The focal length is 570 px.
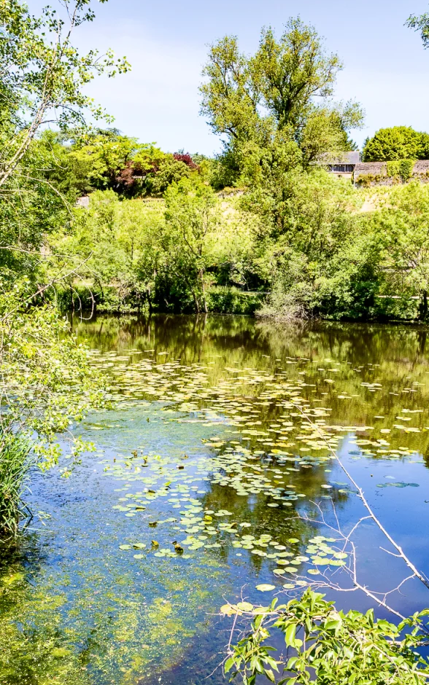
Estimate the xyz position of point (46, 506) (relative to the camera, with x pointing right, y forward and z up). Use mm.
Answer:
(-2049, 6858, -1996)

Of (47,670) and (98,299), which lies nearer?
(47,670)

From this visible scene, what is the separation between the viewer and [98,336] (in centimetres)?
2257

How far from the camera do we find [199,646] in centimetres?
441

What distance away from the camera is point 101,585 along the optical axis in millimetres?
5171

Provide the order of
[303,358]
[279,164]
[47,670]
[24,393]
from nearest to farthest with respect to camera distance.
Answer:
[47,670], [24,393], [303,358], [279,164]

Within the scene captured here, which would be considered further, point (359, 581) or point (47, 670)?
point (359, 581)

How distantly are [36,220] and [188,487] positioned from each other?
6787 millimetres

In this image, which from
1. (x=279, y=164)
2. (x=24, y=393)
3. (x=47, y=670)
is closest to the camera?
(x=47, y=670)

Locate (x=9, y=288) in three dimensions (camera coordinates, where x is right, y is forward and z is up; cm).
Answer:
(-235, 648, 61)

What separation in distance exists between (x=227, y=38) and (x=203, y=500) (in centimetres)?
3293

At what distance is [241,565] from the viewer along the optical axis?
5559 mm

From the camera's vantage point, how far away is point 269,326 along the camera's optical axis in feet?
91.6

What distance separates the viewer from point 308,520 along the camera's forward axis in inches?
259

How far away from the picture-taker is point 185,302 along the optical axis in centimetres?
3440

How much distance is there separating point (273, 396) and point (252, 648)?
407 inches

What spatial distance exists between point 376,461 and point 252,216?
24.4 m

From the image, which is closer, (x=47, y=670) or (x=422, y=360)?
(x=47, y=670)

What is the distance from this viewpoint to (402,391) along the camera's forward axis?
13.7 metres

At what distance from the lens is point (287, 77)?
3238 cm

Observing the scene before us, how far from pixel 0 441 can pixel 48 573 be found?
4.87 ft

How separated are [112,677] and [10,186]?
698 cm

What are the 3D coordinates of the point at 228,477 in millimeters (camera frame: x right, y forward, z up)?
(197, 7773, -1869)
